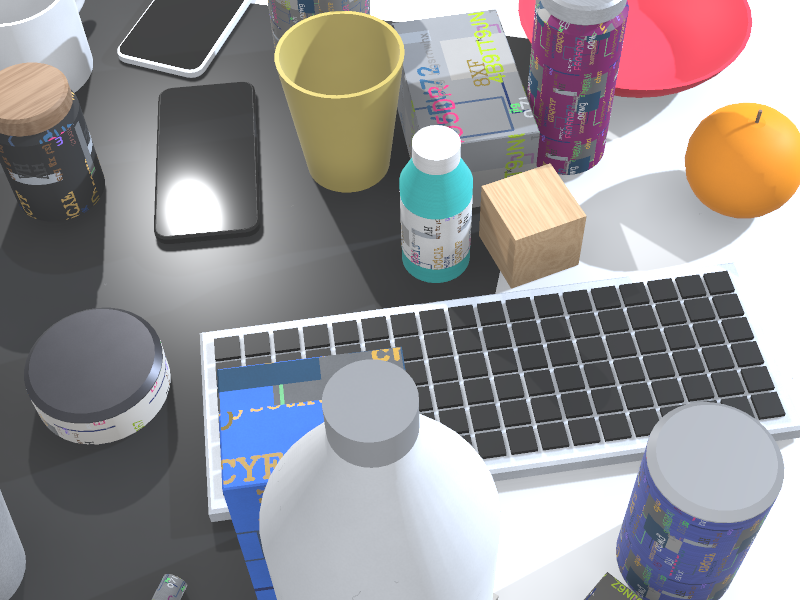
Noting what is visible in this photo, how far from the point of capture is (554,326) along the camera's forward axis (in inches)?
28.37

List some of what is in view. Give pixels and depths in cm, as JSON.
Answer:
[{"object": "bottle", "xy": [436, 207], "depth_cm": 70.3}, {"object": "can", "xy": [697, 502], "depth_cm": 53.1}]

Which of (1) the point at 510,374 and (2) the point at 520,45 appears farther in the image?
(2) the point at 520,45

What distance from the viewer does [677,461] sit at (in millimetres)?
544

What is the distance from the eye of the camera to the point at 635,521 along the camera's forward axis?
58.6cm

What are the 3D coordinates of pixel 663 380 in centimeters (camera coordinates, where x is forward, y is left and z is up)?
(69.5, -16.2, -5.0)

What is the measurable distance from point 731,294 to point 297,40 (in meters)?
0.337

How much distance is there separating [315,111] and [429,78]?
9.4 centimetres

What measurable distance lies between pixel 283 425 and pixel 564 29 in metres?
0.345

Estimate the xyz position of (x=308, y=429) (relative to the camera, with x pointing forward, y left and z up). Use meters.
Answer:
(0.505, 0.041, -0.058)

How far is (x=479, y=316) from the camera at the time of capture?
728 millimetres

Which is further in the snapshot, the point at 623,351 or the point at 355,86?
the point at 355,86

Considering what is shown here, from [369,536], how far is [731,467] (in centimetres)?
24.3

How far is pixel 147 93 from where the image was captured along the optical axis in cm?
88.3

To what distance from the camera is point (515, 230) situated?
72.5 centimetres

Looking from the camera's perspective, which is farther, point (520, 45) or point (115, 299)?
point (520, 45)

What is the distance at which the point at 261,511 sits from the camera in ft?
1.344

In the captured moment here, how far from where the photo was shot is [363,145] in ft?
2.534
